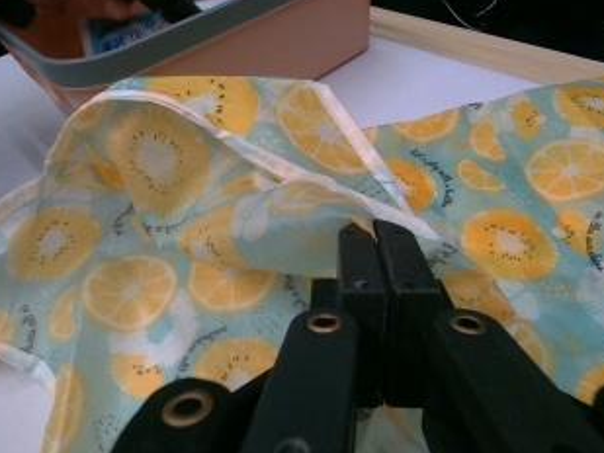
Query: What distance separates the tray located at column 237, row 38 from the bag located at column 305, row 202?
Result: roughly 7.3 in
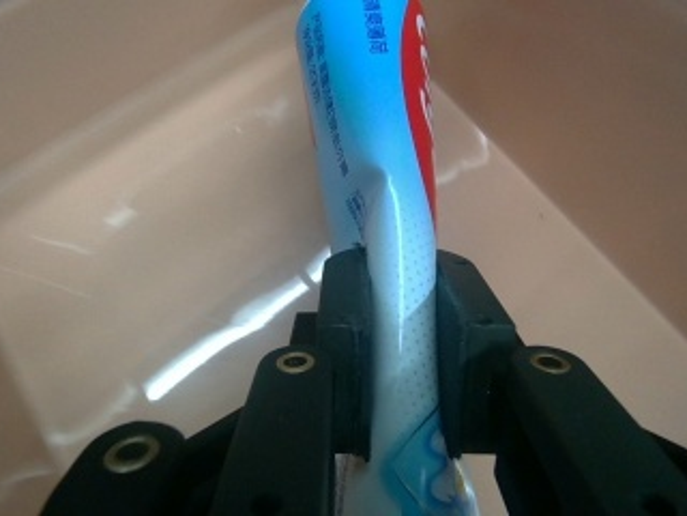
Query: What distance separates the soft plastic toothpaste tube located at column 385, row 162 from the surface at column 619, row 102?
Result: roughly 2.8 in
